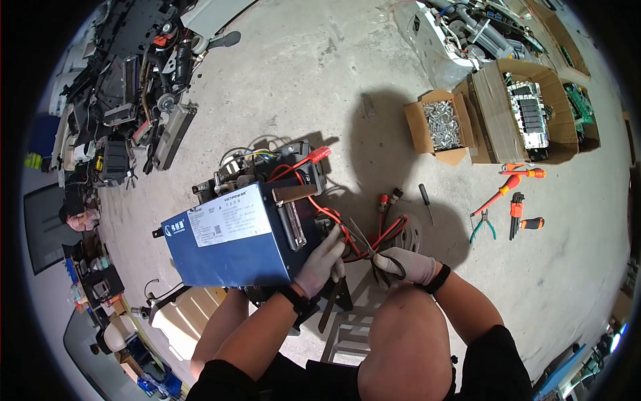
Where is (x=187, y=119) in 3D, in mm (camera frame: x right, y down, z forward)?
(-640, -418, 666)

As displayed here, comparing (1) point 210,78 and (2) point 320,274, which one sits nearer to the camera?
(2) point 320,274

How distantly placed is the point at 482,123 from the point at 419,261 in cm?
38.8

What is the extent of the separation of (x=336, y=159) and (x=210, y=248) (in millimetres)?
445

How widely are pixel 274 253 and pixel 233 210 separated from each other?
102 millimetres

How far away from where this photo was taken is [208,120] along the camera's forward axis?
69.0 cm

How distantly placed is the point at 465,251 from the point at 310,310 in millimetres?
560

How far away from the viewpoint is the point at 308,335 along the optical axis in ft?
2.624

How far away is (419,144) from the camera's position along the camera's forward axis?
0.524m

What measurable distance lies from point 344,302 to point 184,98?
45.27 inches

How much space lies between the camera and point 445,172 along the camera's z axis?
22.31 inches

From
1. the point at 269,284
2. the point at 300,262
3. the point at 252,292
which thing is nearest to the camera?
the point at 269,284

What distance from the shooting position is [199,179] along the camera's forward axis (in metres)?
0.763

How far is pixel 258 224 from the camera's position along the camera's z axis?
314 mm

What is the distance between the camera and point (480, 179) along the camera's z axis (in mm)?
544

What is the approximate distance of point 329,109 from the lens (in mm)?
594

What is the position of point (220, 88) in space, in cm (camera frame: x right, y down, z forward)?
(-47.2, -52.9, 64.7)

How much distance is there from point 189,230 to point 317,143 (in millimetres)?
458

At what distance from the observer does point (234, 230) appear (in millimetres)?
329

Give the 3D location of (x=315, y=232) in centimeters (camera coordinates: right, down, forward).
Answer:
(-4.4, 4.5, 51.3)

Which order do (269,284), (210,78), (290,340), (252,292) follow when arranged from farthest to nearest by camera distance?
(290,340)
(210,78)
(252,292)
(269,284)

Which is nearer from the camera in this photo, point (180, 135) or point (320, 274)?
point (320, 274)

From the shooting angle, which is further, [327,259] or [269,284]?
[327,259]
